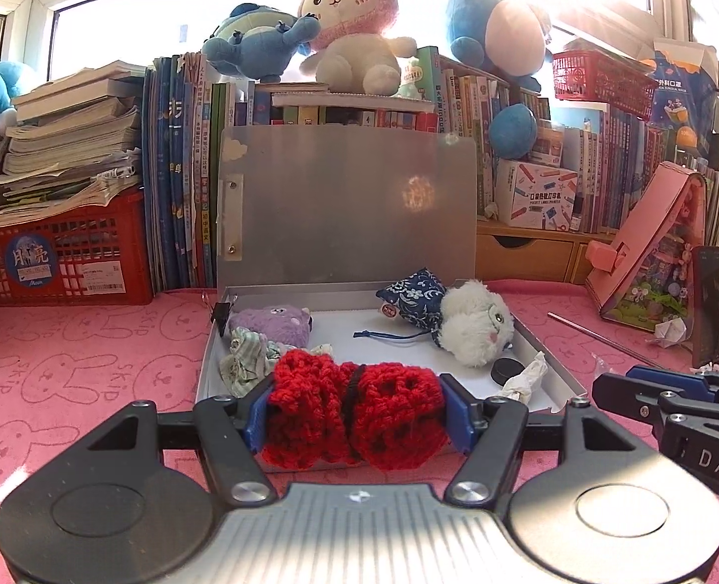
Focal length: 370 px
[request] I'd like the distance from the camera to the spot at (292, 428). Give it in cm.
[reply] About 11.6 centimeters.
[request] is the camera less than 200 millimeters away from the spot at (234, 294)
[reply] No
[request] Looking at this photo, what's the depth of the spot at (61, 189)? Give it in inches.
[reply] Maybe 11.7 inches.
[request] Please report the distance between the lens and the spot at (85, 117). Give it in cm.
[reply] It's 29.7 centimeters away.
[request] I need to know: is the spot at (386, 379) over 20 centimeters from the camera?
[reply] No
